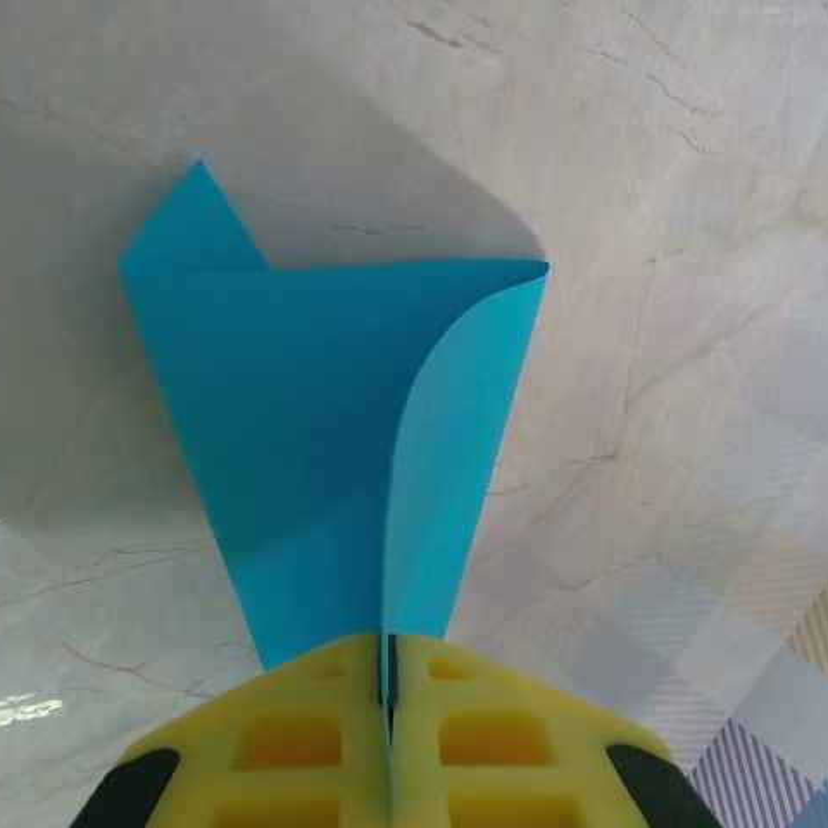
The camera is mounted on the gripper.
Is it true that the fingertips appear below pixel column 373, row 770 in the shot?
no
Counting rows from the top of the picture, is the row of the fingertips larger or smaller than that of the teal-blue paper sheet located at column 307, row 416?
larger
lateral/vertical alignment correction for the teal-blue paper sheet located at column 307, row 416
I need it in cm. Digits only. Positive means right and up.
-1.2, +2.7
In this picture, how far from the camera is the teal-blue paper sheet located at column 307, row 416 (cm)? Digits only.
10.4
